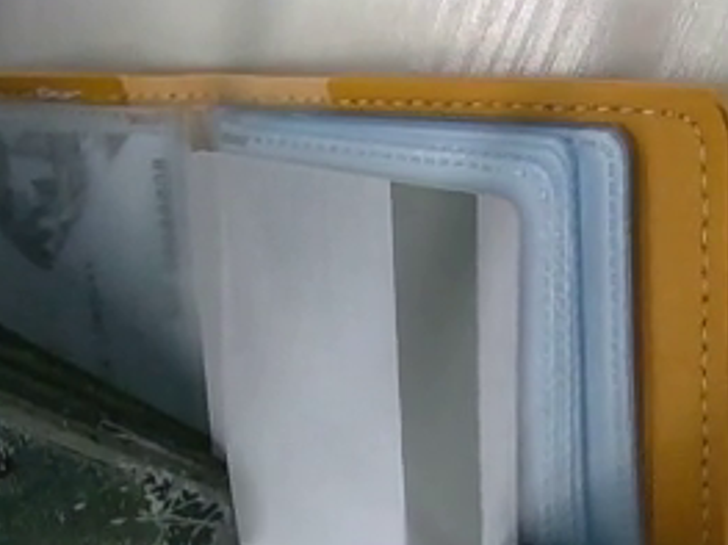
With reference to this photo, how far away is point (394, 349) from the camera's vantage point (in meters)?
0.146

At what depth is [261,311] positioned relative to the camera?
16.1 centimetres

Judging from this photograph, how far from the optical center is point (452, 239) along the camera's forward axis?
0.445 ft

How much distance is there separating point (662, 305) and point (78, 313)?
10.3 centimetres

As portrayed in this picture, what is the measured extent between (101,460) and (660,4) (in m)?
0.101

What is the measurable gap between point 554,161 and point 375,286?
0.107 feet

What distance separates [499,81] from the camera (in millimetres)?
136

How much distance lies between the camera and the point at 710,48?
0.122 metres

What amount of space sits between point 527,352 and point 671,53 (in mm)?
39

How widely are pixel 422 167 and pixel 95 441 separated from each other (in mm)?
66

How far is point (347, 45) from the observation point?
15.4 cm

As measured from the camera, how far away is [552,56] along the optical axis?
0.441 ft

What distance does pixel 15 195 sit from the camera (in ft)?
0.626

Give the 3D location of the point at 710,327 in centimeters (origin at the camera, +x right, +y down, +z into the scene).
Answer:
(4.0, 0.6, 12.1)

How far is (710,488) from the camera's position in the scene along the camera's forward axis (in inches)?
4.94

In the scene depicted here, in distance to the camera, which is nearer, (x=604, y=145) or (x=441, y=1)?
(x=604, y=145)

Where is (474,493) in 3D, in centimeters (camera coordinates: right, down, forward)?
(1.5, 3.0, 14.3)

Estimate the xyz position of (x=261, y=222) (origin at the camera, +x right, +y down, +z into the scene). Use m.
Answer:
(-0.014, -0.006, 0.157)

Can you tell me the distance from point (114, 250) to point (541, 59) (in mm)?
78
